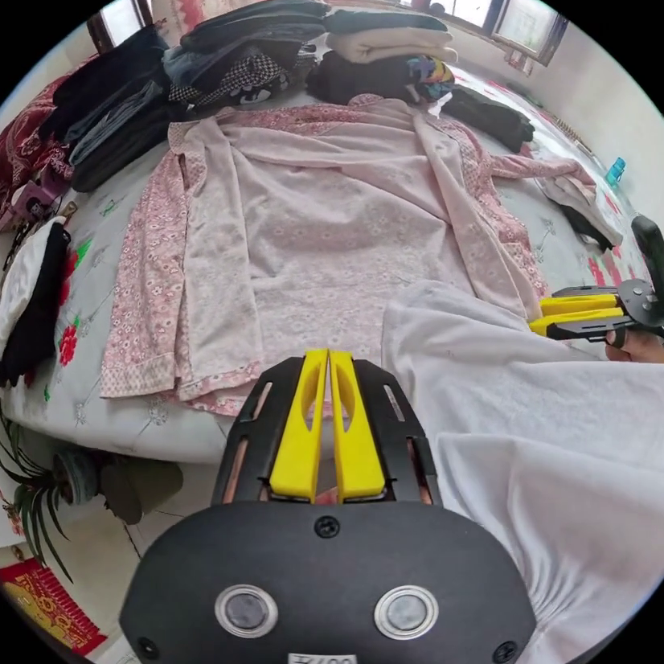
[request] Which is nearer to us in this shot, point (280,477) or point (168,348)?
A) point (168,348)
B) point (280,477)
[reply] B
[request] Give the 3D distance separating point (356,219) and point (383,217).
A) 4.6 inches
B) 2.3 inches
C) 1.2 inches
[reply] C
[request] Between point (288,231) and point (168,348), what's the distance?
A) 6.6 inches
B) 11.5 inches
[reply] A
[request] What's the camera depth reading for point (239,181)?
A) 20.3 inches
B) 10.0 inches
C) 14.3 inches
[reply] B
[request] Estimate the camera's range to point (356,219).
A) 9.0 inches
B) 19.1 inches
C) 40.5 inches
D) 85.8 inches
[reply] A
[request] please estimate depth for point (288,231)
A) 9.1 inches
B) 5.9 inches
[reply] A
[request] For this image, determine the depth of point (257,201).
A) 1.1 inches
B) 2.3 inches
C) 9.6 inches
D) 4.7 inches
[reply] C
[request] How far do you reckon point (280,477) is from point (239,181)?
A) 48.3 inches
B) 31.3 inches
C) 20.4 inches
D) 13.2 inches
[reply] D
